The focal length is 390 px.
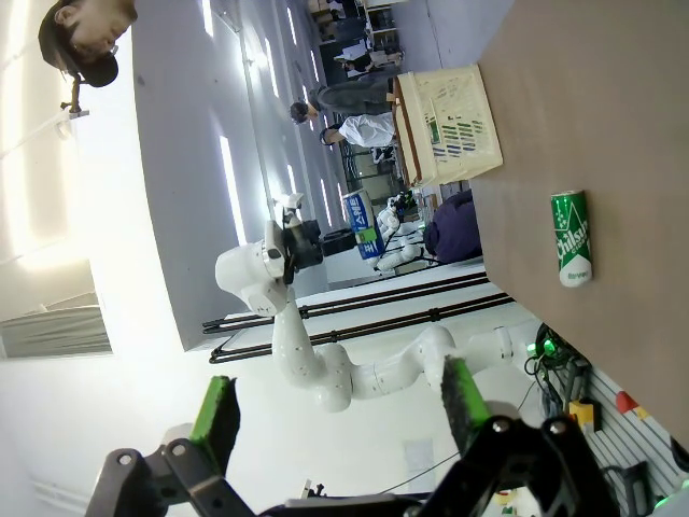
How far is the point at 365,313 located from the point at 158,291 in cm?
144.0

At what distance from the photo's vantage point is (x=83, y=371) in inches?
100.82

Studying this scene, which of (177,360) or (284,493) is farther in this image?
(177,360)

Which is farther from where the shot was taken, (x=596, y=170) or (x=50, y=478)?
(x=50, y=478)

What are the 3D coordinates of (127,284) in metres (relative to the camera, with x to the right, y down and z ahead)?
(-1.502, 0.138, 2.386)

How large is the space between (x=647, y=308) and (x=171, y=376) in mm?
2627

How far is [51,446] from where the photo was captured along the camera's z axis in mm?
2533

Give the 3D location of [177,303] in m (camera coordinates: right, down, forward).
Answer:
(-1.137, 0.260, 2.455)

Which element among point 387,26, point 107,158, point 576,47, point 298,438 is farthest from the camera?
point 387,26

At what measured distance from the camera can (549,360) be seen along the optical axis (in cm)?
93.5

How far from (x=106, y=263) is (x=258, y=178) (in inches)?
82.99

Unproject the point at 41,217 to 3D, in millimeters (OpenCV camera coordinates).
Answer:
(-3160, -501, 3117)

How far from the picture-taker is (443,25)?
3.014 m

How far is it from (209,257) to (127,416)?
1.406 meters

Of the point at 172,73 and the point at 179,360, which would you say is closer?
the point at 179,360

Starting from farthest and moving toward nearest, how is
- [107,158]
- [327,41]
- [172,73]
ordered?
[327,41], [172,73], [107,158]

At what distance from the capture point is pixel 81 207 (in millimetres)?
2331

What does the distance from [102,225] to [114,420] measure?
1469 millimetres

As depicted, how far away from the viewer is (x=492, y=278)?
3.720ft

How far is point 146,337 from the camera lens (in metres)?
2.432

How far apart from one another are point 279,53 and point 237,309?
4247 mm

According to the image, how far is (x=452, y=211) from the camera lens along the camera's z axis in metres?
2.168

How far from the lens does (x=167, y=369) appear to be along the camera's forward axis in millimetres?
2387
